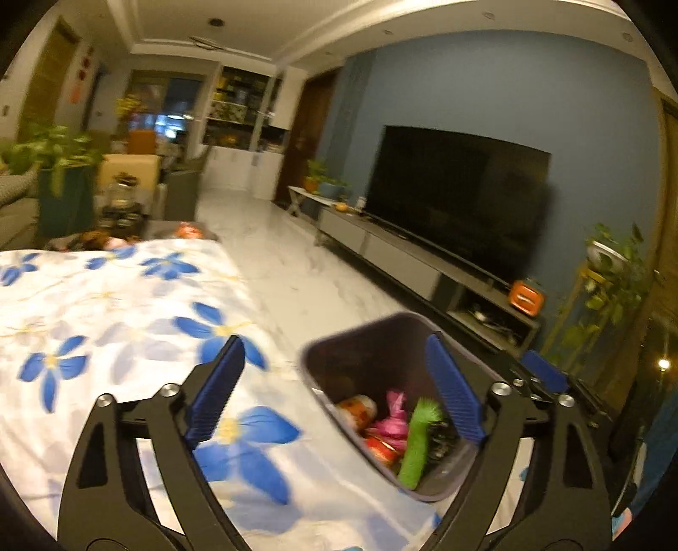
Depth estimate for pixel (327,419), please. Answer in a sentence.
As far as I can tell, pixel (327,419) is 0.2 m from the camera.
Estimate depth: pixel (368,129). Tell me briefly.
Pixel (368,129) lies at roughly 2.4 m from the camera.
What's the 3D distance pixel (496,222) to pixel (269,81)? Tell me briefly.
Going straight from pixel (496,222) to pixel (269,81) covers 4.6 m.
what depth is pixel (496,222) at
Answer in a sentence.
From the viewpoint of this photo, pixel (496,222) is 1.3 m away.
I need to know which is nearer the camera, pixel (269,81) or pixel (343,96). Answer in a sentence.
Between pixel (269,81) and pixel (343,96), the one that comes first in depth is pixel (343,96).
What's the range from the camera to pixel (392,111)? Tell me briefly.
From the lens, pixel (392,111) is about 2.1 m away.
In this picture, how far from the camera is pixel (336,289)? Tell me briefly.
The distance from the camera to pixel (336,289) is 1.7 m.
